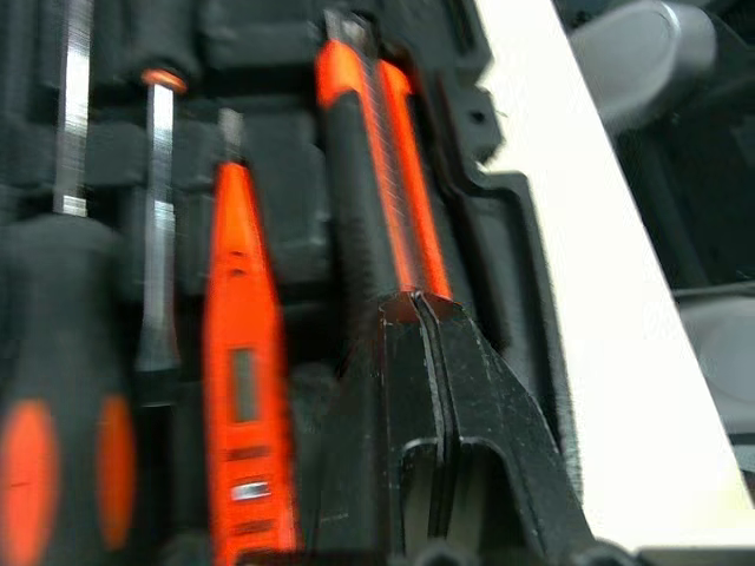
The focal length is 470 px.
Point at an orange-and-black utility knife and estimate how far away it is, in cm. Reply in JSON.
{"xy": [253, 518], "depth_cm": 9.8}
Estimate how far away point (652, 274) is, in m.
0.151
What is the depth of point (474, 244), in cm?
12.6
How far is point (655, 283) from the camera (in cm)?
15.0
